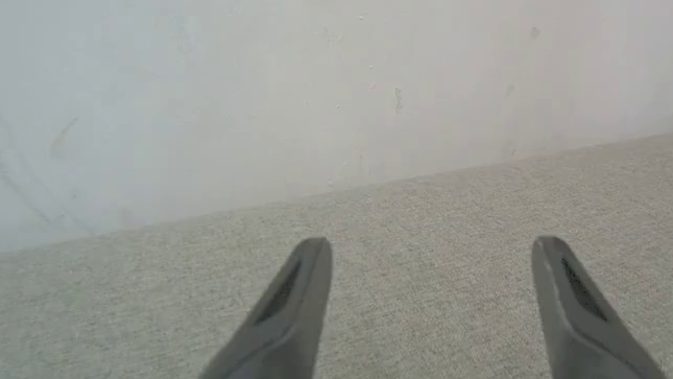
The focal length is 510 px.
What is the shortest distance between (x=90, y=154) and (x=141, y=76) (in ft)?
0.20

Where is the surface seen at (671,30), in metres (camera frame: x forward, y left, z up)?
(0.441, -0.324, 0.156)

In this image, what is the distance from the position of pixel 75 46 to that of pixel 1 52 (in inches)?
1.42

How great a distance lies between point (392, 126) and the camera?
41.0 cm

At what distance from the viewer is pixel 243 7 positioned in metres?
0.34

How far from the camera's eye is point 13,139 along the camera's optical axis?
1.127ft

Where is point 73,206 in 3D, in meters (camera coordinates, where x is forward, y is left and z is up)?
(0.375, 0.169, -0.011)

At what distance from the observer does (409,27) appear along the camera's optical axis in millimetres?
371

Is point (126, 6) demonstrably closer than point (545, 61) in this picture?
Yes

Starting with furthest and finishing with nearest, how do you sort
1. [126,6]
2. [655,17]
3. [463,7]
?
1. [655,17]
2. [463,7]
3. [126,6]

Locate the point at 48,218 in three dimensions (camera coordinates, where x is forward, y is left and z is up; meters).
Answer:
(0.374, 0.183, -0.019)

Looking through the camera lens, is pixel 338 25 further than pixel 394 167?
No

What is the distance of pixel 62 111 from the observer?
342 millimetres

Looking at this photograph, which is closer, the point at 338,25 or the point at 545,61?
the point at 338,25

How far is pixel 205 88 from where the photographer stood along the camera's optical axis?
1.169 ft

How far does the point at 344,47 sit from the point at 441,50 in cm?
7.8

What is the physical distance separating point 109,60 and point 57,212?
0.361 feet

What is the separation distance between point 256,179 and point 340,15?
0.14m

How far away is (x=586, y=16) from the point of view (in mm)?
407

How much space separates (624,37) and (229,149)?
36.0 centimetres

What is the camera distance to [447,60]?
0.39 meters

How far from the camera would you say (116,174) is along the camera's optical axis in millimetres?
372

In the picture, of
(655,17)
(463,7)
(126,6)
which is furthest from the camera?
(655,17)
